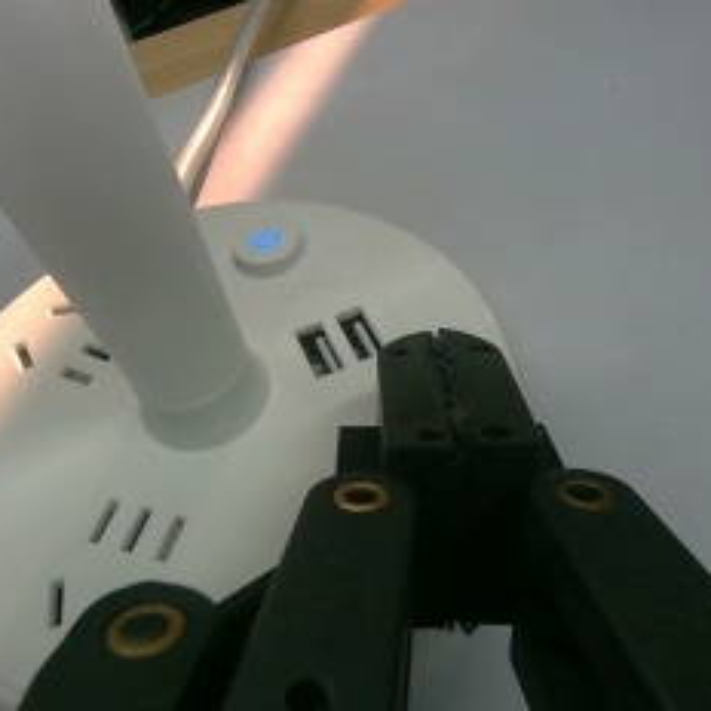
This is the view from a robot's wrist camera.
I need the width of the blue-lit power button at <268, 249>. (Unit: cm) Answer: about 1.5 cm
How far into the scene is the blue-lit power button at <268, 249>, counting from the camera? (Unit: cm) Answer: about 14.5 cm
